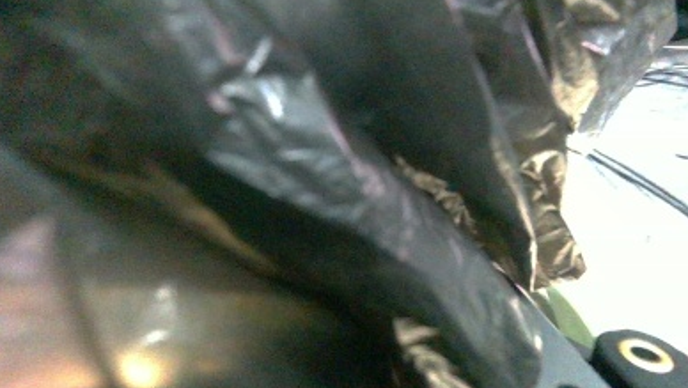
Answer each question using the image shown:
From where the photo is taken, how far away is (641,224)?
3.944 ft

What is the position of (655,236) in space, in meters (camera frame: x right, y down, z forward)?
(0.963, 0.132, 1.155)

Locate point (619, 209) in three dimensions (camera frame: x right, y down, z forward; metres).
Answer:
(0.928, 0.054, 1.261)

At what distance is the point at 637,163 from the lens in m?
1.400

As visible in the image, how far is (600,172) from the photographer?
1.411 m

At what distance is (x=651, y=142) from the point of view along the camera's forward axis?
146.5 cm

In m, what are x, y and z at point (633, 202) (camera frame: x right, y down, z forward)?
(0.986, 0.030, 1.272)

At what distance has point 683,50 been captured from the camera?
1.735 m

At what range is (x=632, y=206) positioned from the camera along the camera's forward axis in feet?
4.138

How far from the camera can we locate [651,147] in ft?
4.736

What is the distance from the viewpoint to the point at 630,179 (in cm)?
135.0

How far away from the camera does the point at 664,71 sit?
1800 millimetres

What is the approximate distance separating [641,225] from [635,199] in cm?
12.7
